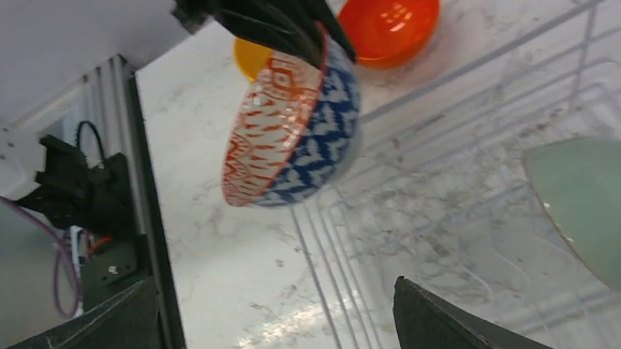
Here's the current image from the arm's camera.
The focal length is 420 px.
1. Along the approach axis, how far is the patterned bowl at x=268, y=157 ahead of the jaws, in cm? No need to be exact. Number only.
15
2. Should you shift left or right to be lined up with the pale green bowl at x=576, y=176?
right
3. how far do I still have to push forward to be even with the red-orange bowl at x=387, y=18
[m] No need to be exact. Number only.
0.42
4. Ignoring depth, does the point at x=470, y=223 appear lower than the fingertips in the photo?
No
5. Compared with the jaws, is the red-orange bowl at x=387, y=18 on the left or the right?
right
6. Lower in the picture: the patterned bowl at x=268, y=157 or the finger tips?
The finger tips
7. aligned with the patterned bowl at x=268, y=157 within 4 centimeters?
No
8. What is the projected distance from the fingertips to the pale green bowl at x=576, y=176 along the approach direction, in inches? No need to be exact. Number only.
5
